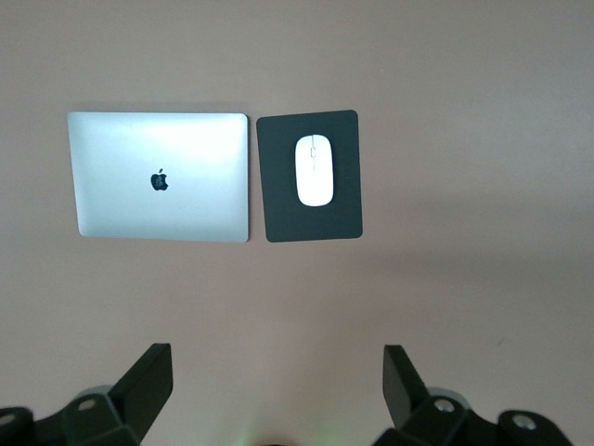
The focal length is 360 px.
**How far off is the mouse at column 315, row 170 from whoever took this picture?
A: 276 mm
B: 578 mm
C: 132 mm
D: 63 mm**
B

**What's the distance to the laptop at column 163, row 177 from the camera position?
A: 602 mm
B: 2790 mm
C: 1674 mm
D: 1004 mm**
A

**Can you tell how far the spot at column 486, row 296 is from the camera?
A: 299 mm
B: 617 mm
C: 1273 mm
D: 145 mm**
B

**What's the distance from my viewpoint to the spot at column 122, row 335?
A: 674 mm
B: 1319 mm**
A

